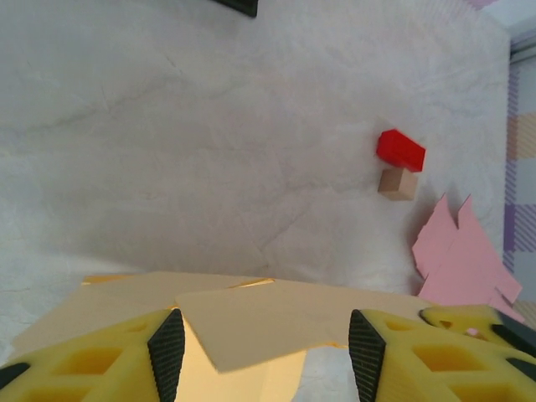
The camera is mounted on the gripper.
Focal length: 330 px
Prompt: If a grasp were aimed at the exact centre of this view, on which side of the gripper would the red block at 397,150 be, left or right?
Response: Right

Prompt: If the robot shifts sideways to the camera's left, does it go toward or away from the red block at 397,150?
Response: Away from

